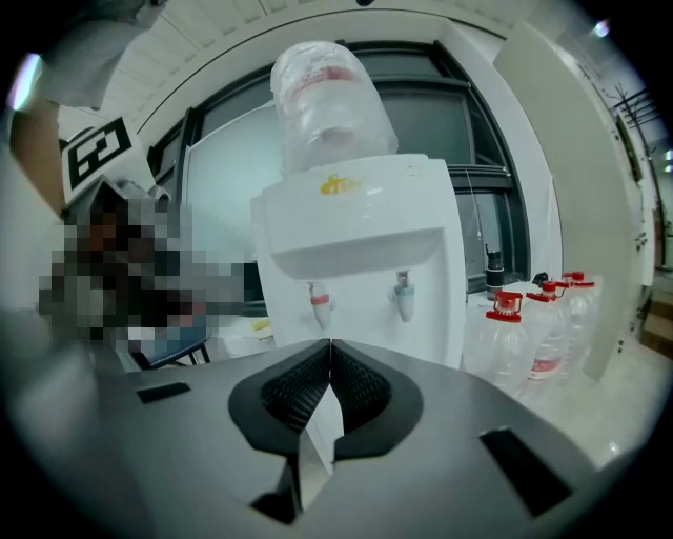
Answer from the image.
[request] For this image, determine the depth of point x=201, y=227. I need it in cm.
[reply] 108.2 cm
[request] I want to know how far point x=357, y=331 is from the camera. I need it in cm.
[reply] 24.1 cm
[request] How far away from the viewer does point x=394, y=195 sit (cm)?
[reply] 18.1 cm
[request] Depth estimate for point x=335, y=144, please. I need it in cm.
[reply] 24.9 cm
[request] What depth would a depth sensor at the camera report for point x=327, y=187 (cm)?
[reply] 19.3 cm
